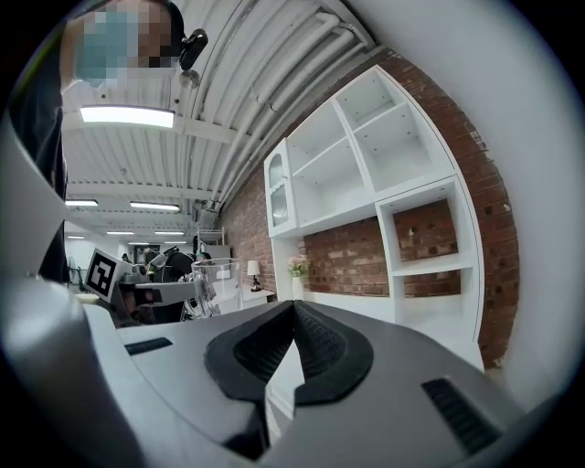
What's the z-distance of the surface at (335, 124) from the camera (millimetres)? 743
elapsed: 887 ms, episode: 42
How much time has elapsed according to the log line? The elapsed time is 887 ms.
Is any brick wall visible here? Yes, there is.
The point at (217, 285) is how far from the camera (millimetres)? 173
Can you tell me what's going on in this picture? A fisheye view past a gripper shows white shelving against a brick wall, with a person at the upper left and a workspace with equipment in the background.
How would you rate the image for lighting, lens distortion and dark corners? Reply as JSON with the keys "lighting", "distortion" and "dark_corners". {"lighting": "bright indoor lighting", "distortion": "strong fisheye", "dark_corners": true}
